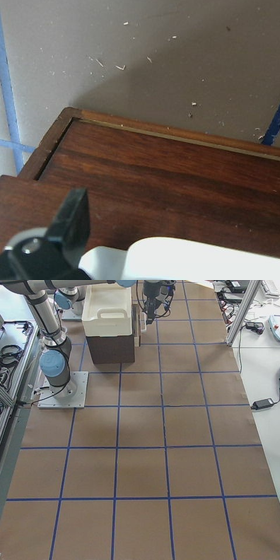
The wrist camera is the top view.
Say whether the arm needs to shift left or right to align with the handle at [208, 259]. Right, as far as I can tell.
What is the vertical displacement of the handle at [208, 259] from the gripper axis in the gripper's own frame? Estimate: 44 mm down.
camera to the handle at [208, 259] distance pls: The handle at [208, 259] sits about 176 mm away.
